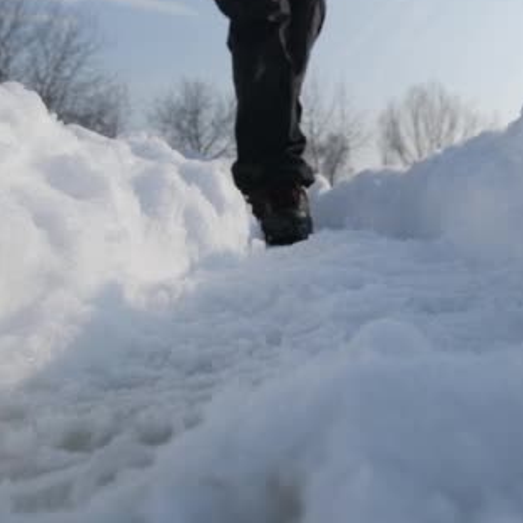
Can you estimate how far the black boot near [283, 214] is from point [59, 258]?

roughly 72.4 centimeters

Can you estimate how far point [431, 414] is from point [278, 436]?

roughly 14.6 centimeters

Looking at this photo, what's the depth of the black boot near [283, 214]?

roughly 192.6 centimeters

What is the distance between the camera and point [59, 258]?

roughly 125.1 centimeters

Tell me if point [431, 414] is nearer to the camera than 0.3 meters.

no

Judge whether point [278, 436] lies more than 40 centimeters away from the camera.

yes

